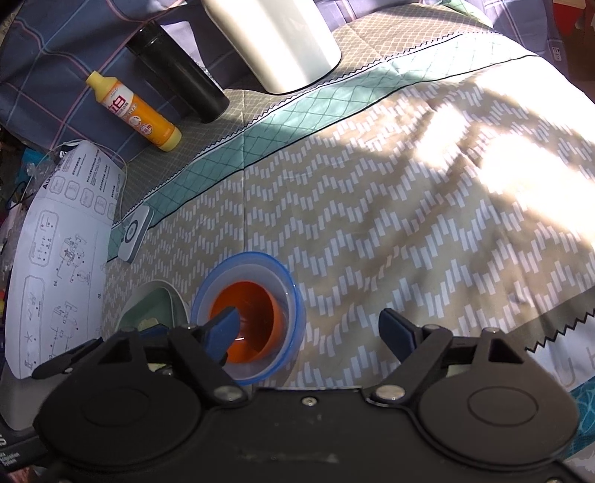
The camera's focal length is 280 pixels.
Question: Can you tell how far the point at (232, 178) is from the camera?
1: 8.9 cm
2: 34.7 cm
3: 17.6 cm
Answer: 2

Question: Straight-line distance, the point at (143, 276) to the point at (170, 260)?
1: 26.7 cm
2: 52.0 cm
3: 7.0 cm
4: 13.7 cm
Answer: 3

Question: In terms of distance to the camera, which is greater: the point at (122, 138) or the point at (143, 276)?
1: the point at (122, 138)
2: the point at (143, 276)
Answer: 1

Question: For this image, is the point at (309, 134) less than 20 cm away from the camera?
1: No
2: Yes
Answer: 1

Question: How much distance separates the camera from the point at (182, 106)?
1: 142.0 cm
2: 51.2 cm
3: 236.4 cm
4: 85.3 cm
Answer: 2

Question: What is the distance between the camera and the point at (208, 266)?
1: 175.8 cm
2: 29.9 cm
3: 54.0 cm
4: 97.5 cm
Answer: 2

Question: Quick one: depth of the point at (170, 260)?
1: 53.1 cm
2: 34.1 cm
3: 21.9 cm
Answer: 2

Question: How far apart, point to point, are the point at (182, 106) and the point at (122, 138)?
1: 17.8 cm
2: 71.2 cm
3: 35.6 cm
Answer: 1

